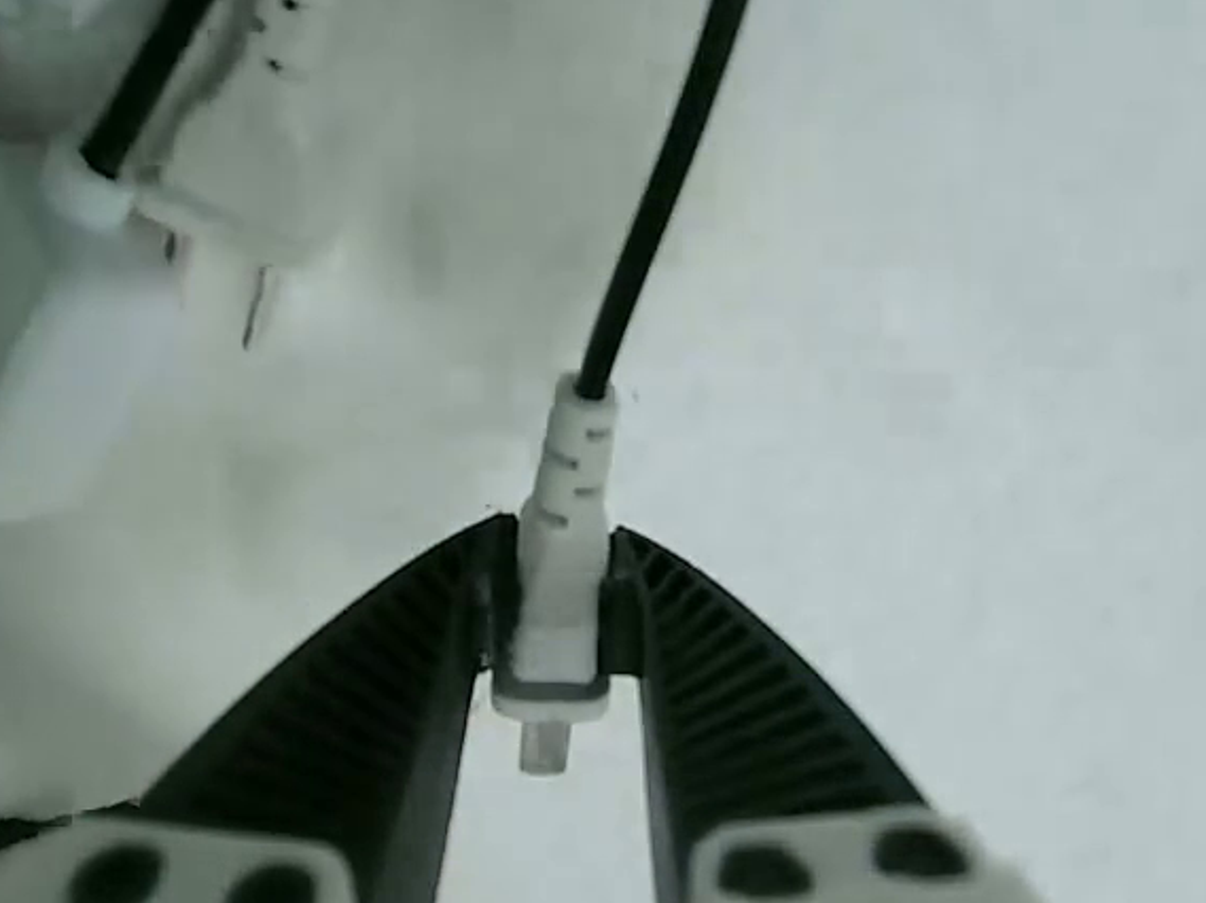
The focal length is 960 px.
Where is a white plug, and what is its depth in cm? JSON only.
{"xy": [41, 304], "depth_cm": 11.8}
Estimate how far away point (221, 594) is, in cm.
17.6
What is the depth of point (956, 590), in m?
0.161
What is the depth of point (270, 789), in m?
0.085
